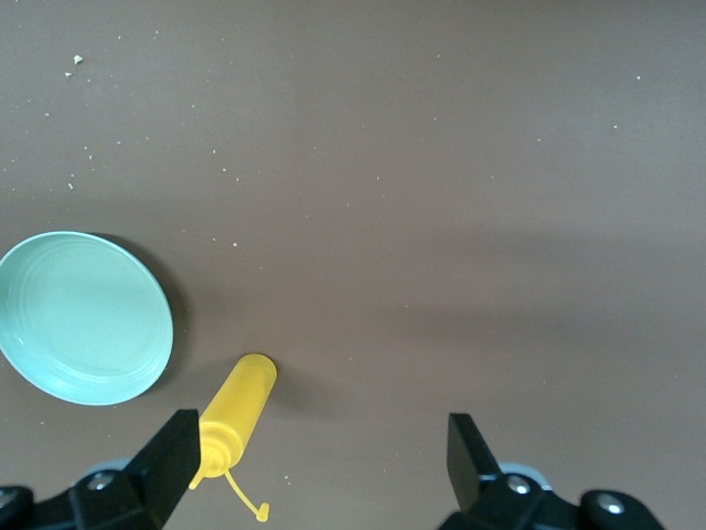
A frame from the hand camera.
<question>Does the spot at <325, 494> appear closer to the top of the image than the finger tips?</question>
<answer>no</answer>
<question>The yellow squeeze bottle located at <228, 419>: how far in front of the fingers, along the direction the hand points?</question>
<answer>19.4 cm</answer>
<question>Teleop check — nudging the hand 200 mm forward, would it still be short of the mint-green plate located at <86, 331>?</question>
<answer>yes</answer>
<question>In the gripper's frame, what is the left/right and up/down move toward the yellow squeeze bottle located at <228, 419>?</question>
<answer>left: 9.7 cm, down: 9.4 cm</answer>
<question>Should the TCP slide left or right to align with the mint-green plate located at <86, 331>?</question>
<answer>left</answer>
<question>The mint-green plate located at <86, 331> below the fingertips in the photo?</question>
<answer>no</answer>
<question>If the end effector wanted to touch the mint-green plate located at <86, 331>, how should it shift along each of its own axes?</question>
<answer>left: 29.0 cm, down: 4.9 cm, forward: 31.2 cm</answer>
